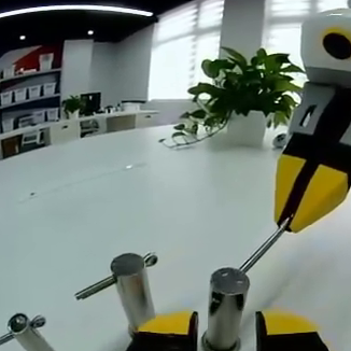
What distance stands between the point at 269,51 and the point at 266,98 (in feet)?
7.108

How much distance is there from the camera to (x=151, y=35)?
4091 mm

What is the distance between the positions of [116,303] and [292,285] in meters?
0.153

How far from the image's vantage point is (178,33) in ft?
11.574

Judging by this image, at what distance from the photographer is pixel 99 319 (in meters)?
0.142

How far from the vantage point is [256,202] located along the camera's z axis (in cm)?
33.0

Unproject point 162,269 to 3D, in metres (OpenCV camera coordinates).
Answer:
(-0.015, 0.086, 0.197)

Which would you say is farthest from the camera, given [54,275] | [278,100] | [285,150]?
[278,100]

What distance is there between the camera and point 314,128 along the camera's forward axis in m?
0.139

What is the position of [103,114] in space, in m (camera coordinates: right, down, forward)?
(-1.093, -0.925, 3.229)

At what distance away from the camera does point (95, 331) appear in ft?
0.429

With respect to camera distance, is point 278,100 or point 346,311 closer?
point 346,311

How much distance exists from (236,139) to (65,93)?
16.762ft

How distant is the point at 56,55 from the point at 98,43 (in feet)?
3.608

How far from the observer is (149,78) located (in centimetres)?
429.3

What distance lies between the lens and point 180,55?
11.657 ft

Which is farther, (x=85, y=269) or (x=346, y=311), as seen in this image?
(x=85, y=269)
